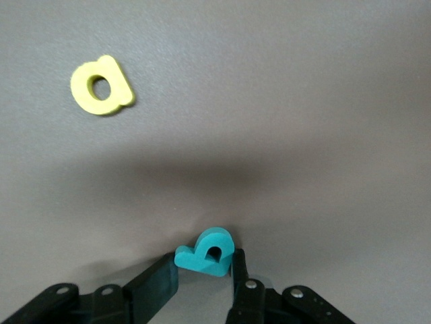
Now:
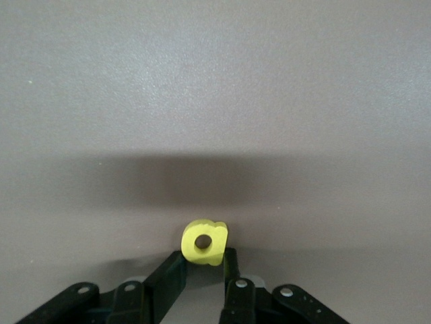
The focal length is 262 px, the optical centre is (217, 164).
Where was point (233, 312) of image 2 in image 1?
on the gripper
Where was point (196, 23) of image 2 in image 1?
out of view
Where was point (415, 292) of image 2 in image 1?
[354, 107]
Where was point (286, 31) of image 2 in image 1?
out of view
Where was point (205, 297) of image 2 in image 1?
[111, 159]
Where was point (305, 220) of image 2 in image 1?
[200, 42]
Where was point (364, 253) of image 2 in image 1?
[283, 70]
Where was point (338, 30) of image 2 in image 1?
out of view
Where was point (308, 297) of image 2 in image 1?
on the gripper
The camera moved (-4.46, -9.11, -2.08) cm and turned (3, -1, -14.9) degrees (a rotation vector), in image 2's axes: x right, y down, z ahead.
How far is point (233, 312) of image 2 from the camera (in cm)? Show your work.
Same point in image 1: it moves with the camera, so can't triangulate
Depth: about 9.1 cm
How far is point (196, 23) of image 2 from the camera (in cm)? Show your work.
Same point in image 1: out of view, so can't triangulate
Depth: about 13.8 cm
